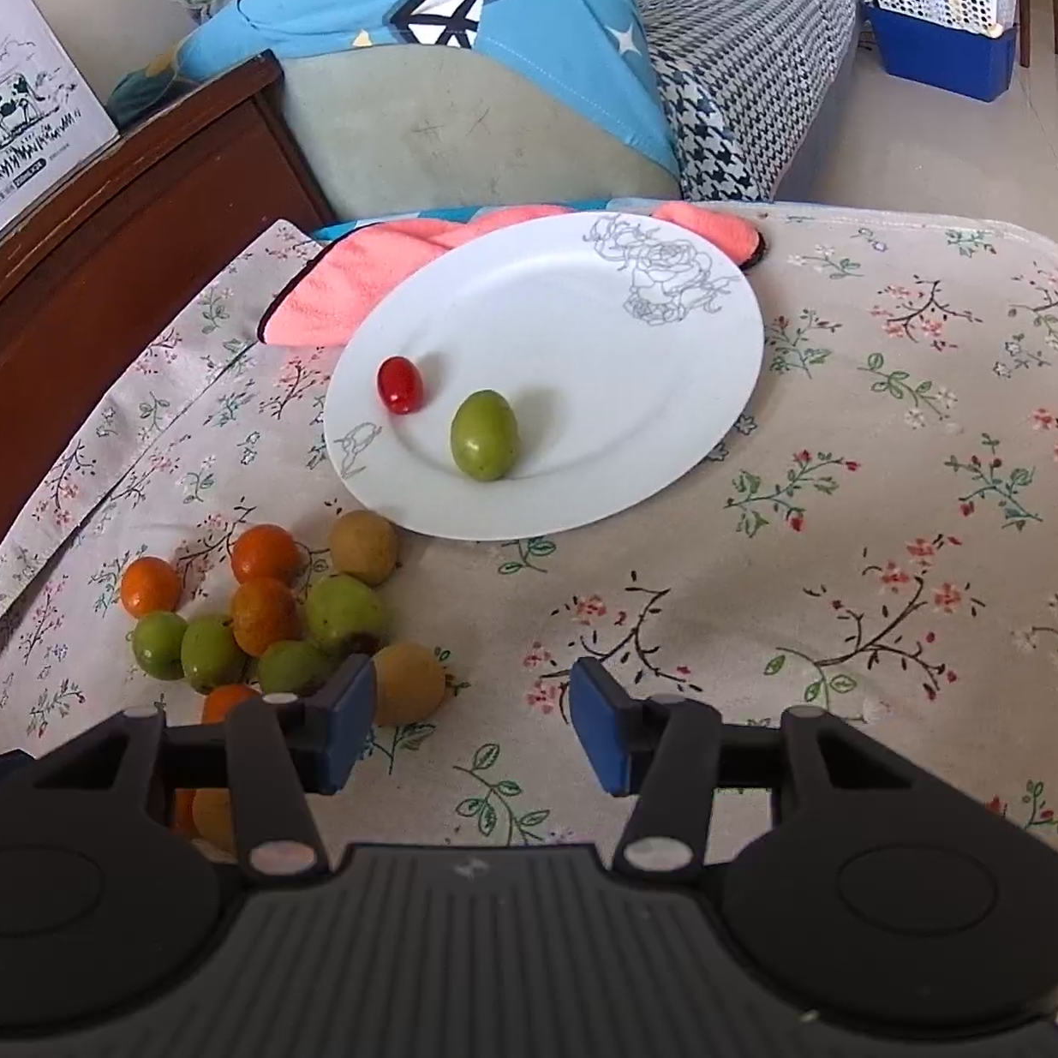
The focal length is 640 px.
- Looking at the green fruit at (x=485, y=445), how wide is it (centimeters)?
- I'd estimate 2.5 cm.
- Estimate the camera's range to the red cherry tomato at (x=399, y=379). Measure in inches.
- It's 11.1 in away.
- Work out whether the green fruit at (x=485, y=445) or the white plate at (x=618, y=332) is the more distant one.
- That would be the white plate.
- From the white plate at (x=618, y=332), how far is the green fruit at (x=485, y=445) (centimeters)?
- That's roughly 9.1 cm.
